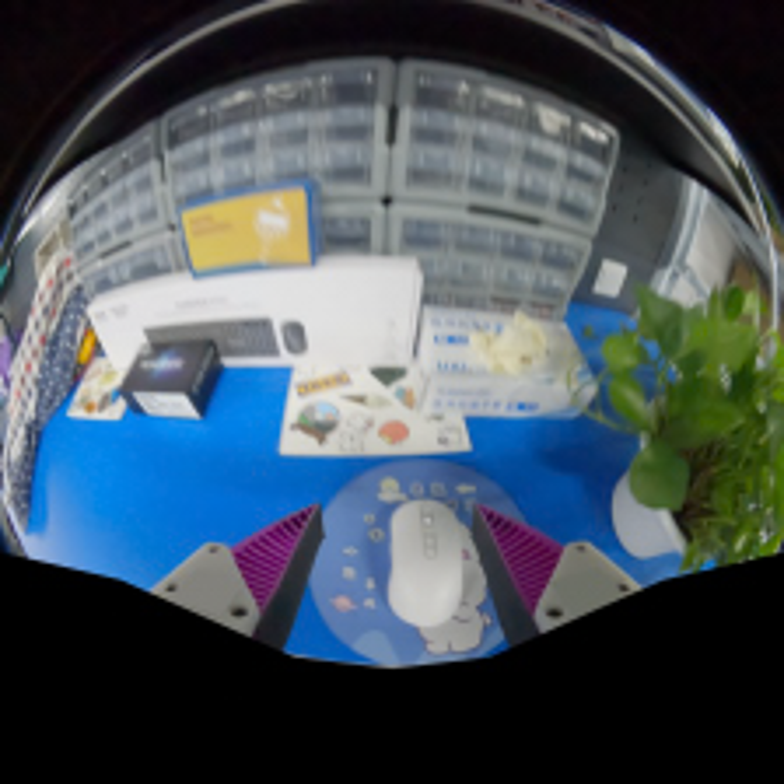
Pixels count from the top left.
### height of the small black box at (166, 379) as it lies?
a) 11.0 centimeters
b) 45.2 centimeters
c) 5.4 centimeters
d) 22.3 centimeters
c) 5.4 centimeters

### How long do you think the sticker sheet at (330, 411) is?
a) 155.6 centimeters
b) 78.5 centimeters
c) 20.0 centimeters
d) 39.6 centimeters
c) 20.0 centimeters

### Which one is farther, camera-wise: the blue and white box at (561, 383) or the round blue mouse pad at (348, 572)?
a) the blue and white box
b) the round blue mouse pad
a) the blue and white box

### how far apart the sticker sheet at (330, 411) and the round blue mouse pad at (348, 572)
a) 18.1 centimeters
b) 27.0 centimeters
a) 18.1 centimeters

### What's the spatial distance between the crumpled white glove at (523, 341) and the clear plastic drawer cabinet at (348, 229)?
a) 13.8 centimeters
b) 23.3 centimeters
b) 23.3 centimeters

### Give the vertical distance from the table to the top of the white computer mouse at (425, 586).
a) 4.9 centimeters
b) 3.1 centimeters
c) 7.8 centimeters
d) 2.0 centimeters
b) 3.1 centimeters

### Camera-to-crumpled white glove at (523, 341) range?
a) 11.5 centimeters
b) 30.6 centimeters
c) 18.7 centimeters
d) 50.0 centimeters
b) 30.6 centimeters

